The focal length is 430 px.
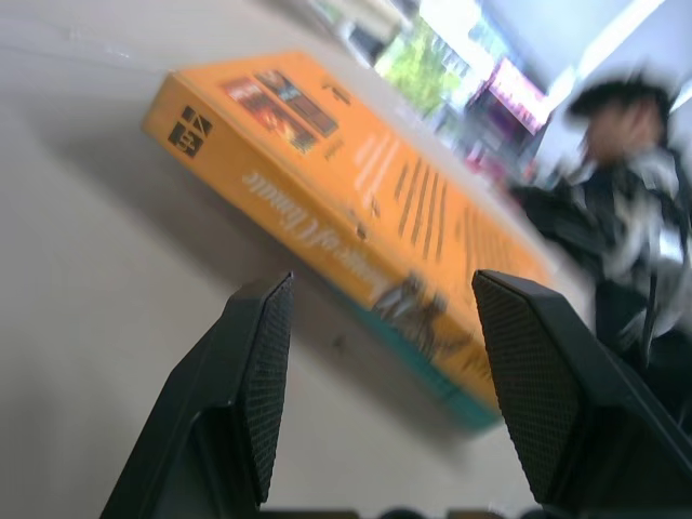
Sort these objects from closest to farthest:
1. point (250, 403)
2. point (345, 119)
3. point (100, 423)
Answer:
point (250, 403), point (100, 423), point (345, 119)

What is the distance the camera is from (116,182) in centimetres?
16.3

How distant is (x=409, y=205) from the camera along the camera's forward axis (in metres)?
0.231

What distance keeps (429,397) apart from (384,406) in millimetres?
36

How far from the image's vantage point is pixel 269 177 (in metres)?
0.162

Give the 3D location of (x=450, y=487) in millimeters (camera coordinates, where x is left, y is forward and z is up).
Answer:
(-45, 183, -98)

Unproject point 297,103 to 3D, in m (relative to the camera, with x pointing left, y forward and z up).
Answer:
(0.025, 0.221, 0.082)

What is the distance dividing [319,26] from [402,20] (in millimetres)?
119

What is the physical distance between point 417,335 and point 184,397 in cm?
13.6

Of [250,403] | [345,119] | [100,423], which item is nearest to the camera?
[250,403]

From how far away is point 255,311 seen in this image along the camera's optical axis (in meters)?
0.077

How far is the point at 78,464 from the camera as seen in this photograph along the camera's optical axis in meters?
0.102

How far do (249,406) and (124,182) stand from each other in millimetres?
135

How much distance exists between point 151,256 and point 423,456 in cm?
13.8

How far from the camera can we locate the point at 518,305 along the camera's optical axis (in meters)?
0.082

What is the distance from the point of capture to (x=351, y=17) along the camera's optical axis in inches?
22.17

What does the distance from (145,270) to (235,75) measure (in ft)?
0.327

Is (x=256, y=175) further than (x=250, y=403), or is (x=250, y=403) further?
(x=256, y=175)

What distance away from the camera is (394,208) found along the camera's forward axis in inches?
8.35

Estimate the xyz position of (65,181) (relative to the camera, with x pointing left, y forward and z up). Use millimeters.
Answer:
(101, 151, 29)

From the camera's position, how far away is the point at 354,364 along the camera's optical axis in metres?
0.189

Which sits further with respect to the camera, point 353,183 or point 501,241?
point 501,241

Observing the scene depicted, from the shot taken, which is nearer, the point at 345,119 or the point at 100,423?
the point at 100,423
